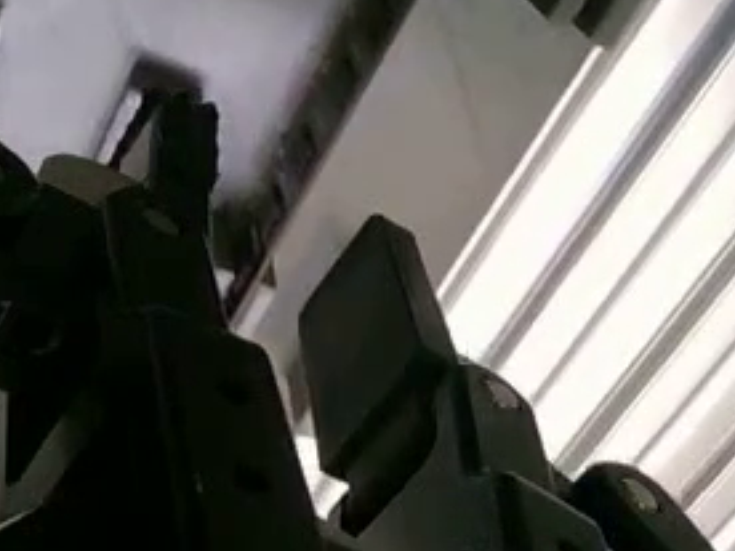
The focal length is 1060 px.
Query: What's the depth to the point at <589, 419>?
Result: 11.9 inches
Query: which is deeper the point at <49, 440> or the point at <336, 389>
Result: the point at <336, 389>
Query: How far away does the point at <366, 358> sit from the point where this was shot?
Result: 5.3 inches
Query: How much farther away does the point at <533, 187> sit than the point at <123, 355>?
Result: 6.7 inches
Query: How far into the scene is the point at <371, 331>, counting from the camera?
Result: 5.3 inches
